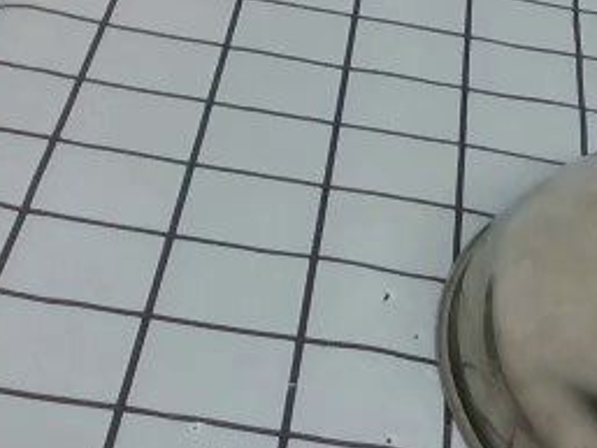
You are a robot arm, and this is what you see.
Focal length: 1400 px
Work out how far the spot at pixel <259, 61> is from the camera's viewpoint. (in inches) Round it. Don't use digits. Twenty-two inches.
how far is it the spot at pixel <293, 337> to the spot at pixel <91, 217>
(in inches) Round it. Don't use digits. Three inches.
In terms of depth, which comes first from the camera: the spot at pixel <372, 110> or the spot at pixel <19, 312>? The spot at pixel <19, 312>.
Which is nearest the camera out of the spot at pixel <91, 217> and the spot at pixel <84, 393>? The spot at pixel <84, 393>.
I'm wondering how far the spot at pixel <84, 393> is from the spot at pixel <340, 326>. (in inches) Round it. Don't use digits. Three inches.
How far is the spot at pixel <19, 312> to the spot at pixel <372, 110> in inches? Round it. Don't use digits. Seven inches.
